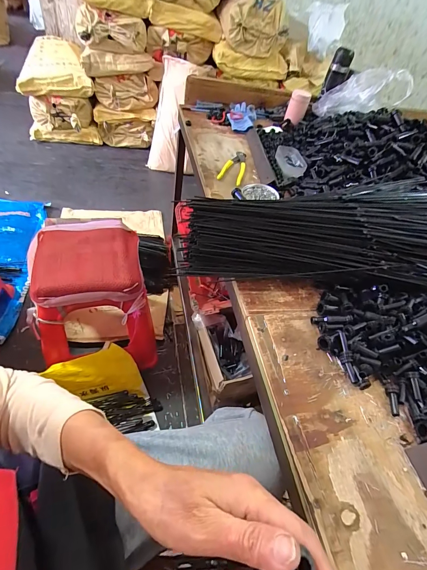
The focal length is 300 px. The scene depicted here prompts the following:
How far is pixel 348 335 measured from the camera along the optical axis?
479 millimetres

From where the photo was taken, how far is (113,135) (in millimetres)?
2111

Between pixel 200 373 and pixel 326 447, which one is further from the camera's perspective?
pixel 200 373

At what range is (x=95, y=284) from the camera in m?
0.811

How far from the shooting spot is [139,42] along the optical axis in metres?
1.749

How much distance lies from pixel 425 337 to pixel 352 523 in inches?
11.50

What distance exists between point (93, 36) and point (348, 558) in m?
2.318

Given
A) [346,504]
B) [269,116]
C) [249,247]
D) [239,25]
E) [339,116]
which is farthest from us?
[239,25]

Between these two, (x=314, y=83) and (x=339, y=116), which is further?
(x=314, y=83)

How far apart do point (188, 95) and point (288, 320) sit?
876 mm

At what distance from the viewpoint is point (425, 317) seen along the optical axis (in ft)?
1.525

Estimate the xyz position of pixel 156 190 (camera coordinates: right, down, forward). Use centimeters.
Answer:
(-35.3, -59.0, 187.9)

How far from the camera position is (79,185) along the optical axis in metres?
1.810

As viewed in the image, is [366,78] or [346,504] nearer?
[346,504]

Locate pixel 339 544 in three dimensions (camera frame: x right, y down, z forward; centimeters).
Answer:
(13.4, 27.4, 31.9)

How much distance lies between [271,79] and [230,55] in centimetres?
28.1

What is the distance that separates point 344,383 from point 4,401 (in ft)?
1.421

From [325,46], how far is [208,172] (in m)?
1.553

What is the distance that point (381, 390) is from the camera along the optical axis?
0.446 meters

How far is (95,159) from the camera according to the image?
79.54 inches

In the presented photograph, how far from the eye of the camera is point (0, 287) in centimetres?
116.5

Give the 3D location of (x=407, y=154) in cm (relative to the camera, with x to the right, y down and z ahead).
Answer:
(48.4, -32.6, 75.3)

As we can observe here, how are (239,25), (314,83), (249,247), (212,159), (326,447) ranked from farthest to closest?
(314,83)
(239,25)
(212,159)
(249,247)
(326,447)
